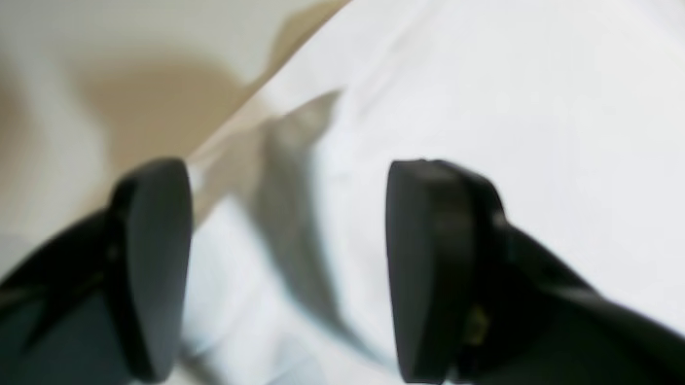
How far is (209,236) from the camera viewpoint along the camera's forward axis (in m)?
0.184

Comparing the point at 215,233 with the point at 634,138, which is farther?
the point at 634,138

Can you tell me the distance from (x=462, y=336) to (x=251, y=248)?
4.53 inches

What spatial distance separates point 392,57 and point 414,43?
1.9 centimetres

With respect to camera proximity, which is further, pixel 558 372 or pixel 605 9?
pixel 605 9

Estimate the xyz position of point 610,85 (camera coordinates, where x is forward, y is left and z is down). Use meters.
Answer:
(0.337, -0.161, -0.064)

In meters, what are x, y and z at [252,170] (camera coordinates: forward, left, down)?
(0.202, 0.035, -0.008)

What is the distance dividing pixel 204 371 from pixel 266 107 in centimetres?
10.7

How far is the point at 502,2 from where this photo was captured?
320 millimetres

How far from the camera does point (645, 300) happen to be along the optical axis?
27.6 centimetres

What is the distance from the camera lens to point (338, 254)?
0.204m

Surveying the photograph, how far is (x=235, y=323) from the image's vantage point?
0.573 feet

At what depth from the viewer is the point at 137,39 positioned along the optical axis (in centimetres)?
20.2

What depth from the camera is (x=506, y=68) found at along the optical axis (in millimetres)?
298

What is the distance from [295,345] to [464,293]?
10.8cm

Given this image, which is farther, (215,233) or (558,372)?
(215,233)

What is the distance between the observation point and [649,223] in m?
0.302

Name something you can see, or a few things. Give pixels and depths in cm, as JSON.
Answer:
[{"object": "T-shirt", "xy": [541, 157], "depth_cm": 28.2}]
